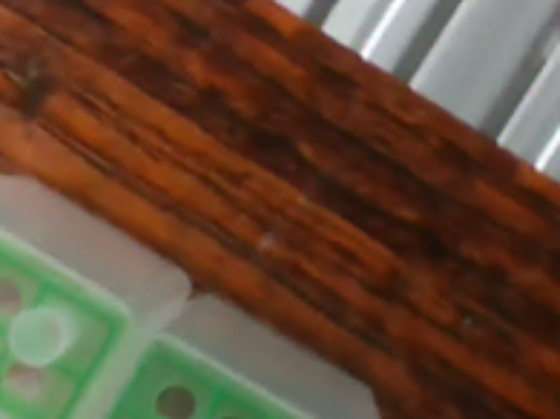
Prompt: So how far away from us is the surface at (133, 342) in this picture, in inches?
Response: 14.5 in

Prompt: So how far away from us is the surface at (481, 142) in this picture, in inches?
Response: 19.1 in

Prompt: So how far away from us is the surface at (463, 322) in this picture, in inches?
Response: 19.3 in

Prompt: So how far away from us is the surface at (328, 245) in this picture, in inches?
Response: 19.4 in

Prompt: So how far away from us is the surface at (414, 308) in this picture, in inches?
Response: 19.3 in

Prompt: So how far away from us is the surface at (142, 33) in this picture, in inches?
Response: 19.3 in

